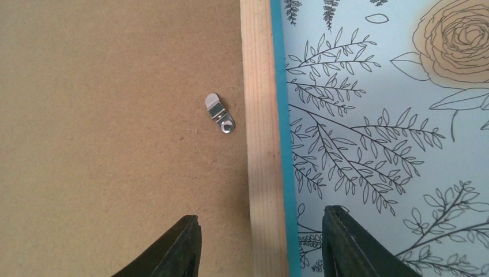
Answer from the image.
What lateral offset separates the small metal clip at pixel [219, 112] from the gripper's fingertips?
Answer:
1.6 cm left
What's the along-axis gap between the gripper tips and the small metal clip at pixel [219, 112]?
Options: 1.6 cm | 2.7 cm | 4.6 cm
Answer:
4.6 cm
